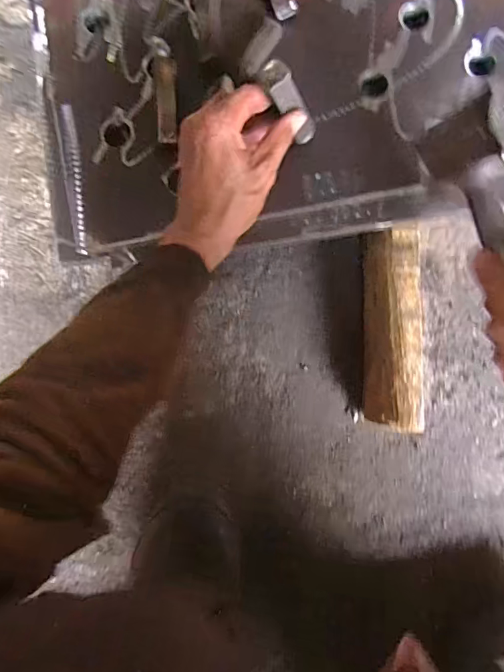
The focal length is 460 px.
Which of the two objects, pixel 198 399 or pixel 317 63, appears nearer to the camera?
pixel 317 63

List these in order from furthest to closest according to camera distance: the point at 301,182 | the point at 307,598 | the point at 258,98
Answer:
the point at 307,598 > the point at 301,182 > the point at 258,98

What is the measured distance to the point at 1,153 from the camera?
528 mm

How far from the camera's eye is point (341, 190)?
416mm

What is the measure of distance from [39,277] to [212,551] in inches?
14.19

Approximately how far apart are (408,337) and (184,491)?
0.948 ft

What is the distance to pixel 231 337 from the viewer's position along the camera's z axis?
0.516 metres

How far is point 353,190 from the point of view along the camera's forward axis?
415 mm

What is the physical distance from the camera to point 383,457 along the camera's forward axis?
0.504 metres

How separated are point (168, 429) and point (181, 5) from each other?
42.0 centimetres

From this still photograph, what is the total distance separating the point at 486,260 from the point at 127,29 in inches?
14.93

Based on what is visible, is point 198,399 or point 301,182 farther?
point 198,399

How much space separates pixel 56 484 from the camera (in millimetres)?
250

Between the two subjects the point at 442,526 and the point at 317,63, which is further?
the point at 442,526

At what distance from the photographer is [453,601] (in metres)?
0.463

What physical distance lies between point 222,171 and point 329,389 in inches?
10.83

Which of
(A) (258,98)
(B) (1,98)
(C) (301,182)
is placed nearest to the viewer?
(A) (258,98)

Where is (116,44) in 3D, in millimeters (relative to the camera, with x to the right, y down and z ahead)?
(-126, -271, 425)

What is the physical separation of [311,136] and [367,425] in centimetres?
30.3

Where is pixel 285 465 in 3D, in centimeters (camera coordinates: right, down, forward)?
(3.7, 14.3, 50.6)

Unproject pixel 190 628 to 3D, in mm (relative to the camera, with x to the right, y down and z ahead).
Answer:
(-63, 298, 466)

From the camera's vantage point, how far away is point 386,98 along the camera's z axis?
0.416 metres

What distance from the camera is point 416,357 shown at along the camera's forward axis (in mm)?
450
